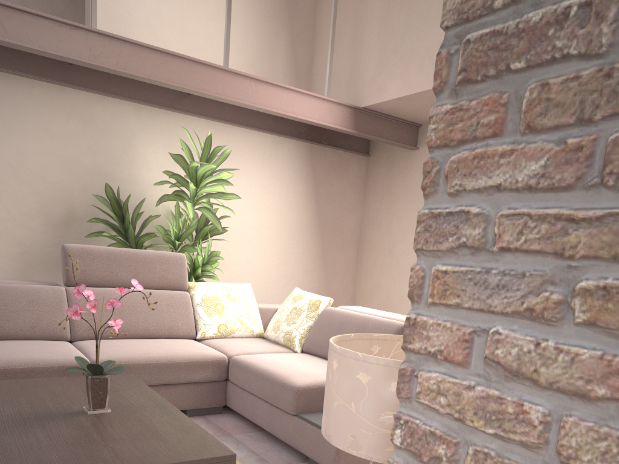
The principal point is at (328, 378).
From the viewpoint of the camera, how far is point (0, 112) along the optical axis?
3.75 metres

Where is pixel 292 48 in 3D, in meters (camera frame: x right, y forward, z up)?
(-0.32, 4.92, 2.97)

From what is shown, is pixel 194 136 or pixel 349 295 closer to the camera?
pixel 194 136

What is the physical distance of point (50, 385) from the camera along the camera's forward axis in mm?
2427

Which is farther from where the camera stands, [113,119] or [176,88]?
[113,119]

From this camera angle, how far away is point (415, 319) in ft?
2.77

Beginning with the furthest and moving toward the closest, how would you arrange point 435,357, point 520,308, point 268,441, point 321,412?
point 268,441 → point 321,412 → point 435,357 → point 520,308

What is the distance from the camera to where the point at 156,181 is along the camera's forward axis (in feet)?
14.5

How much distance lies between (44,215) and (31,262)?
36cm

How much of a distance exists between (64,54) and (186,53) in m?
1.39

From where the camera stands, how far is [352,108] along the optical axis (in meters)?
4.49

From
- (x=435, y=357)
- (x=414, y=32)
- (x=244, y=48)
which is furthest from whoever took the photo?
(x=244, y=48)

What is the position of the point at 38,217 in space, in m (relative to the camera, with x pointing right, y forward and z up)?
(-2.12, 4.02, 1.18)

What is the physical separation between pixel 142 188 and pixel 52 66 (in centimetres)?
97

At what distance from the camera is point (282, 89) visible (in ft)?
13.5

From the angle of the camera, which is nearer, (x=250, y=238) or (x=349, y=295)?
(x=250, y=238)

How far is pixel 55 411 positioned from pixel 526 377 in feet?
6.20

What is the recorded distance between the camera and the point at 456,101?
0.76m

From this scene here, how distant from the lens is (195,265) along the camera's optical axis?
4211 millimetres

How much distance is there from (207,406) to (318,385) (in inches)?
34.6

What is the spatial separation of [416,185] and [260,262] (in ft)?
5.22

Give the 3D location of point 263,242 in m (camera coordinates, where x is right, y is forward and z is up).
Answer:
(-0.60, 5.09, 1.26)

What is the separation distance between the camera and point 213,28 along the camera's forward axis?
4498 millimetres
